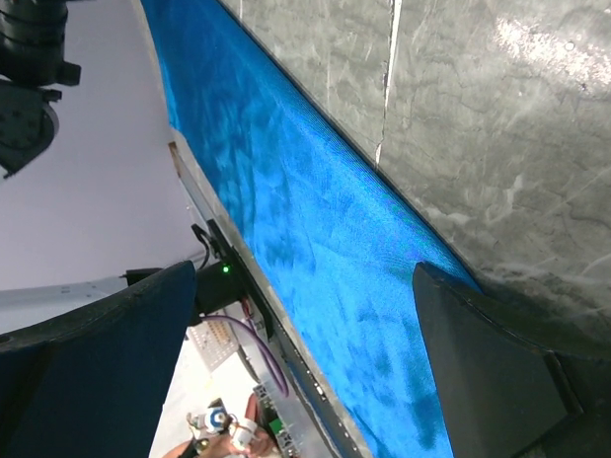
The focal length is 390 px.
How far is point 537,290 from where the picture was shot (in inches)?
4.14

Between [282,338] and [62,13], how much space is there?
388 mm

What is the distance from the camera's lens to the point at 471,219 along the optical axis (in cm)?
11.7

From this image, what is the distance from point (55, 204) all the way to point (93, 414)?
691mm

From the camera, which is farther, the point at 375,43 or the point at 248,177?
the point at 248,177

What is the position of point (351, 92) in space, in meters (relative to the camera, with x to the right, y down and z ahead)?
(0.018, -0.052, 0.147)

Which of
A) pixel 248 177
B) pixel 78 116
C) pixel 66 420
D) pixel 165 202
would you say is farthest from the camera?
pixel 165 202

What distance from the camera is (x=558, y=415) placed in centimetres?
6.0

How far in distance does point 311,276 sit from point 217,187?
21.2cm

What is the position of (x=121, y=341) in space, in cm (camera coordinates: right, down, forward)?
(-4.6, 2.8, 9.8)

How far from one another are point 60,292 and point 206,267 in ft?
0.564

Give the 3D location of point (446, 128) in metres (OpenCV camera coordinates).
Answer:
(0.041, -0.029, 0.112)

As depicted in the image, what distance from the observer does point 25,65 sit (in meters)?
0.358

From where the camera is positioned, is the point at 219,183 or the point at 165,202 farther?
the point at 165,202

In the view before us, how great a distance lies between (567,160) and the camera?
84 millimetres

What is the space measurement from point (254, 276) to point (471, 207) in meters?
0.400

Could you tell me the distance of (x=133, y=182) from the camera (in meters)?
0.709

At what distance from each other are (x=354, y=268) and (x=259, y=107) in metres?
0.110

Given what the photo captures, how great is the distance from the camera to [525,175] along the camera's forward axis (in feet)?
0.309

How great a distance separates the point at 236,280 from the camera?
0.529 m

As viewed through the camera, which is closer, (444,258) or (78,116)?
(444,258)

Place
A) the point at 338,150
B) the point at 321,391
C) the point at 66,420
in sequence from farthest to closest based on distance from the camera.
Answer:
the point at 321,391
the point at 338,150
the point at 66,420

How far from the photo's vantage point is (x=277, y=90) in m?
0.191
